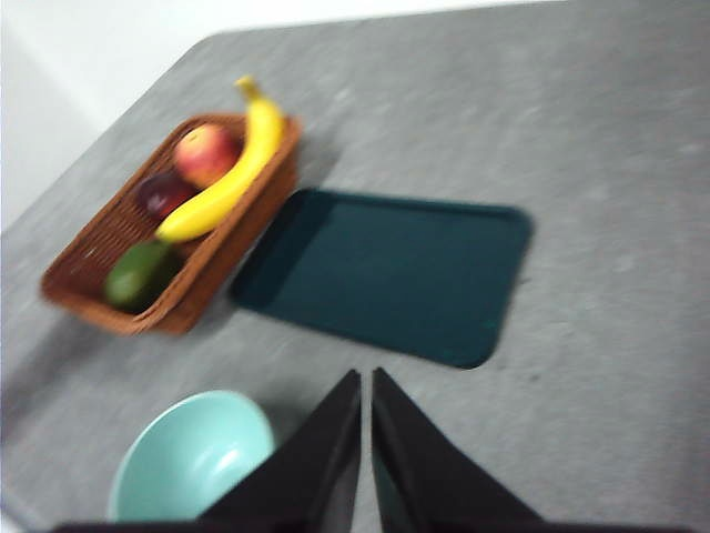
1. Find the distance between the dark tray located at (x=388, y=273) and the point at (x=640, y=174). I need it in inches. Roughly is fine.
Close to 9 in.
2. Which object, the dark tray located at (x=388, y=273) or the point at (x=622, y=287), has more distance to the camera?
That would be the dark tray located at (x=388, y=273).
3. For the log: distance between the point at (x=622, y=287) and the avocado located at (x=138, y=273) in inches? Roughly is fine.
It comes to 17 in.
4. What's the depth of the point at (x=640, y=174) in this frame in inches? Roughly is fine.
Maybe 17 in.
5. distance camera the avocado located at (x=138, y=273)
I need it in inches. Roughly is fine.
About 19 in from the camera.
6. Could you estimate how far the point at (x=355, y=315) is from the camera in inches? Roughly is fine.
The depth is 17 in.
